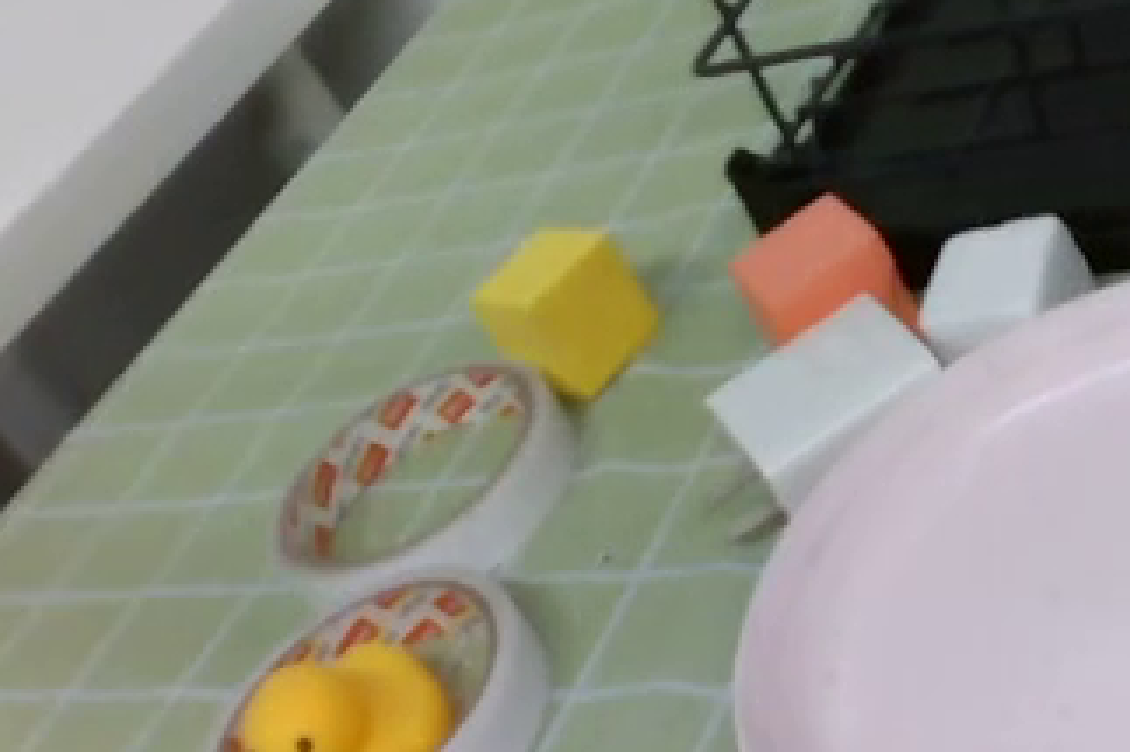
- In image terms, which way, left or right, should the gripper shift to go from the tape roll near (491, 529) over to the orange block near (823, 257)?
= right
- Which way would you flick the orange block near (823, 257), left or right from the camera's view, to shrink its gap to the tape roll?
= left
